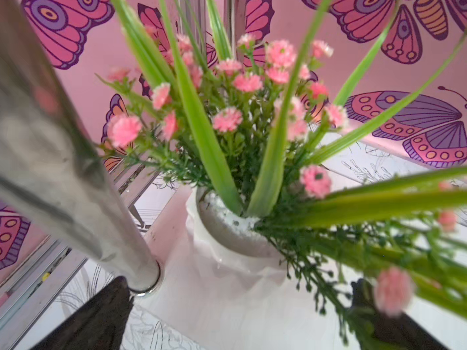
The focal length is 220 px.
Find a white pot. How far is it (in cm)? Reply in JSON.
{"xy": [217, 246], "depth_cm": 12.3}
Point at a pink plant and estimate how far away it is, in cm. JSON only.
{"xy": [387, 294], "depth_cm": 6.0}
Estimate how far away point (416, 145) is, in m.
0.400
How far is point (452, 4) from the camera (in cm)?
27.1
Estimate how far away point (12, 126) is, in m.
0.061
